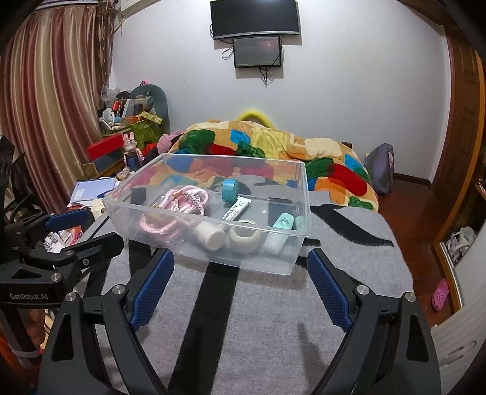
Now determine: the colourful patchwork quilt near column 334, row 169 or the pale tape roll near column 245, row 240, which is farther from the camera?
the colourful patchwork quilt
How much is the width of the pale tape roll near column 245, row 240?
1.2 inches
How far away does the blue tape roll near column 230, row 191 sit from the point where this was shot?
11.6 inches
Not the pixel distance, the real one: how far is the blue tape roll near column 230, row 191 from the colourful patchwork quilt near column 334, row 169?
19.9 inches
